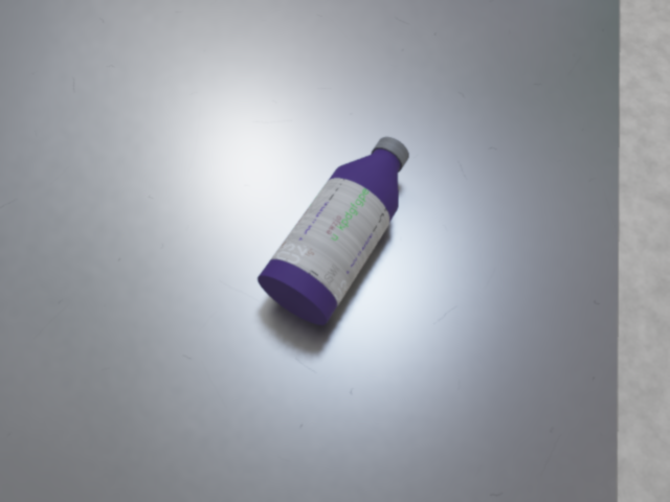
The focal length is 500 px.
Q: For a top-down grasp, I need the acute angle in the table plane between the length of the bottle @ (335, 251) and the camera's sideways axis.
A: 59°
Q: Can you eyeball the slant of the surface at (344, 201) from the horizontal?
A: 3°
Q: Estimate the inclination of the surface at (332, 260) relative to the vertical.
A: 61°
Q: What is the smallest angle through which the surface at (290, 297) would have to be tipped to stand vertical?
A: 0°
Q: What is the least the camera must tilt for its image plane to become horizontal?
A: 26°
